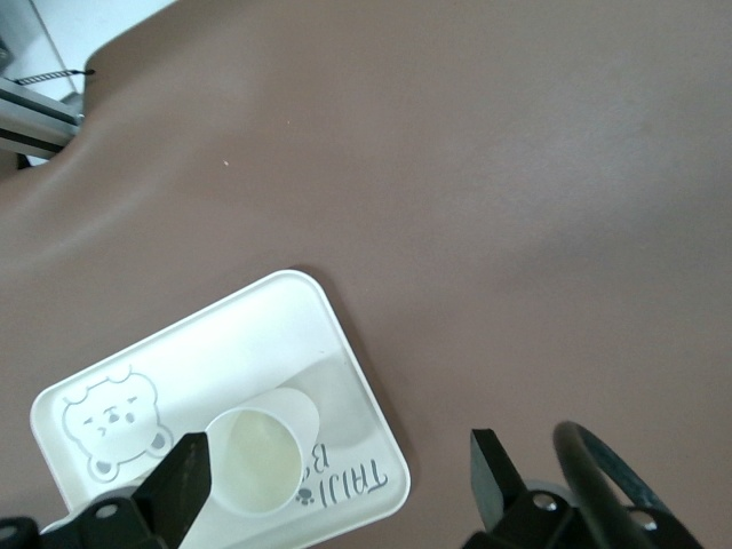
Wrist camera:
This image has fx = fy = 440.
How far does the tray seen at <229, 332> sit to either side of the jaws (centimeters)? 10.8 centimeters to the left.
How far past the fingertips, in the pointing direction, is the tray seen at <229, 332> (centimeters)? 22.2 centimeters.
